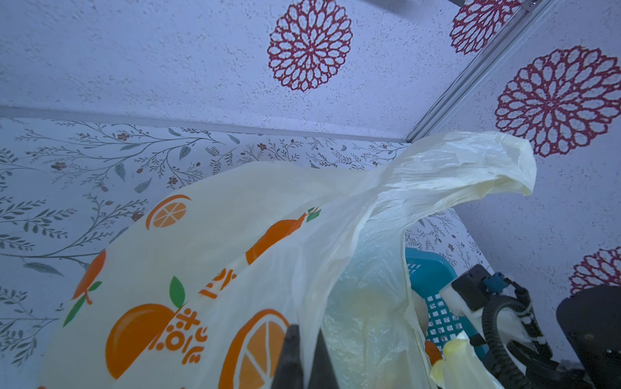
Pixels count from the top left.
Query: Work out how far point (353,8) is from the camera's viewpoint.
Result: 44.6 centimeters
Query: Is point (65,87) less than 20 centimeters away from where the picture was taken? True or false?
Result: false
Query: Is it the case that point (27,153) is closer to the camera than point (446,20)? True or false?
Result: true
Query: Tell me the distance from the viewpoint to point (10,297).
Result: 25.4 centimeters
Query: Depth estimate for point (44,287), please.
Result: 26.8 centimeters
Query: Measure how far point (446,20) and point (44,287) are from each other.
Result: 77.3 centimeters
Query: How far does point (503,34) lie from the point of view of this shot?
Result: 59.7 centimeters
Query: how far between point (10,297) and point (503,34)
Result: 95.6 centimeters
